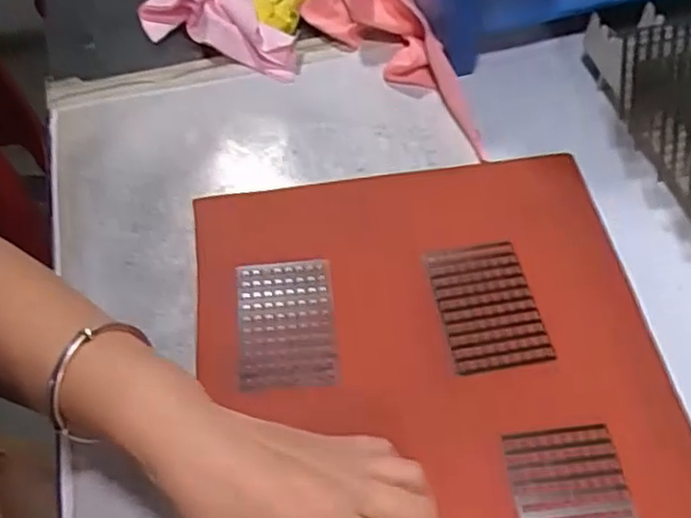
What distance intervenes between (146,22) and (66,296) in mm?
336

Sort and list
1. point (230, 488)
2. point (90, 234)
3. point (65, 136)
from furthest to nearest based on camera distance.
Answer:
point (65, 136) → point (90, 234) → point (230, 488)

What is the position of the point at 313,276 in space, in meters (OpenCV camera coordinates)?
(-0.020, 0.011, 0.451)

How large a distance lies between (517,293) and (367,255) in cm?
9.5

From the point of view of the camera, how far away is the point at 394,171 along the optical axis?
1.690ft

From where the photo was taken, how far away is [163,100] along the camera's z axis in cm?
56.0

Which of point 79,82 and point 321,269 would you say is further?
point 79,82

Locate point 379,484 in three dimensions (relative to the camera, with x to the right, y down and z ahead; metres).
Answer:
(0.015, 0.101, 0.326)

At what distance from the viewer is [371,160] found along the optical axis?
0.516 metres

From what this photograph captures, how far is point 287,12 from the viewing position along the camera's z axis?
0.611 m

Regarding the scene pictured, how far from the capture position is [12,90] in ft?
4.432

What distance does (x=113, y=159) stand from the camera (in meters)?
0.533

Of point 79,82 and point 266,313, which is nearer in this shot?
point 266,313

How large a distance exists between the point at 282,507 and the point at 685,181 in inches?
12.54

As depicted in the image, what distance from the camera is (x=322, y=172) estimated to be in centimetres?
51.0

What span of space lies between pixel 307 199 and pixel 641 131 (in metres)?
0.222

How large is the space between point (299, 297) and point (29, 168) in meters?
1.337

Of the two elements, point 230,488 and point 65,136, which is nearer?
point 230,488

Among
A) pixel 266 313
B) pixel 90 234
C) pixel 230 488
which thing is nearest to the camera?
pixel 230 488

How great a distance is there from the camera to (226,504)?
30.6 centimetres

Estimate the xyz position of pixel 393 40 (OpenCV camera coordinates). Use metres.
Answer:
(0.039, -0.177, 0.590)

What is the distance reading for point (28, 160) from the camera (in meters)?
1.559

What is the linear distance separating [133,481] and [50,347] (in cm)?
8.6
